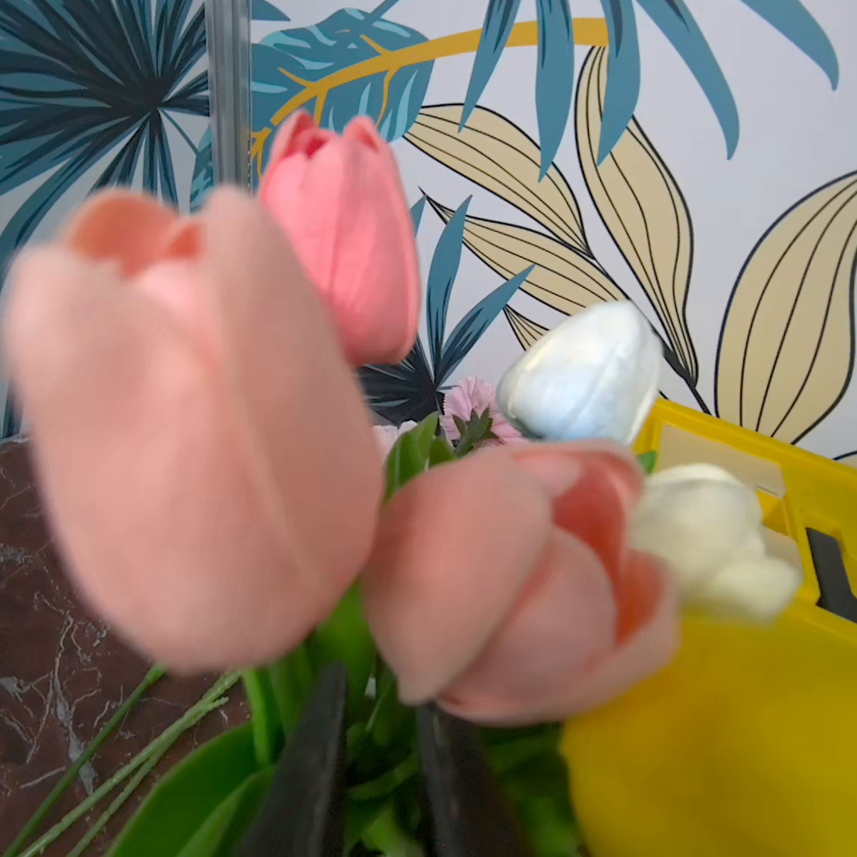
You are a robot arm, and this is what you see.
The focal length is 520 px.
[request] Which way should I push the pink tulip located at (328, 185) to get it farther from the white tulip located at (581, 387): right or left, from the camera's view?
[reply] left
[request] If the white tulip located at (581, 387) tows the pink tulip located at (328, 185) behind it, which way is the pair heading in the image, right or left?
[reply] right
